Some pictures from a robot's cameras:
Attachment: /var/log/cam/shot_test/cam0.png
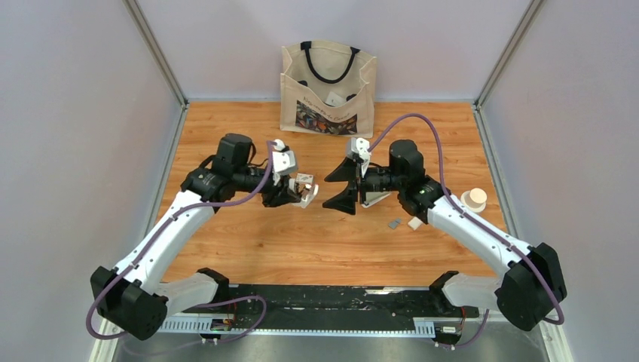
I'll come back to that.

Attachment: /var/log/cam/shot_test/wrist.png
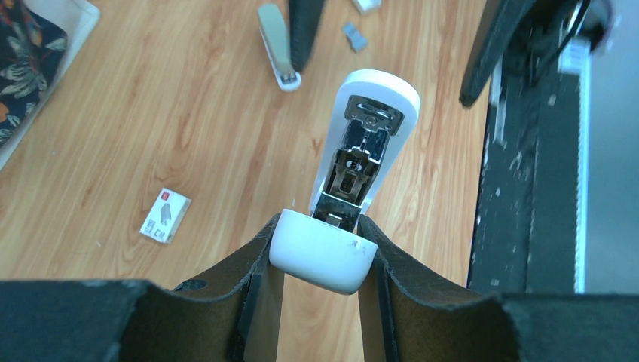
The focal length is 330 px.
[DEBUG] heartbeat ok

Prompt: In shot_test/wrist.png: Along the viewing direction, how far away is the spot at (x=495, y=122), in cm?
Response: around 41 cm

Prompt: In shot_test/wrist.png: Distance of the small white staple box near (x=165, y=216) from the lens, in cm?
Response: around 35 cm

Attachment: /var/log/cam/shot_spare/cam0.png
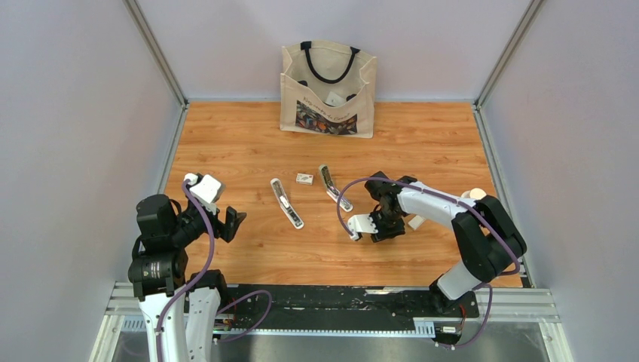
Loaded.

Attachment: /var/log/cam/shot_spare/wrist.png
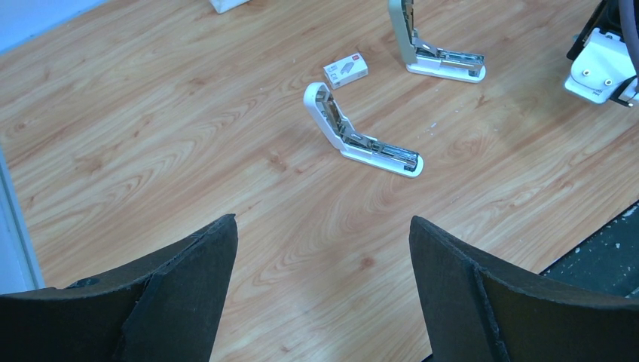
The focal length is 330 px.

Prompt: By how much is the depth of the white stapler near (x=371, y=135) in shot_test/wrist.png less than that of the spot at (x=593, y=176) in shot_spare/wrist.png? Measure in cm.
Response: 27 cm

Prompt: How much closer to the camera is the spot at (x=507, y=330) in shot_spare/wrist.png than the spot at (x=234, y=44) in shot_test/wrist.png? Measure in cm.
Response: 36 cm

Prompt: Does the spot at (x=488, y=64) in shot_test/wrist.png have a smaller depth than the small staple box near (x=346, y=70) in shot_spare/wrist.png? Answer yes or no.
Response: yes

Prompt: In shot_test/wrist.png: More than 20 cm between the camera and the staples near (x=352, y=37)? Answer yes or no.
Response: yes

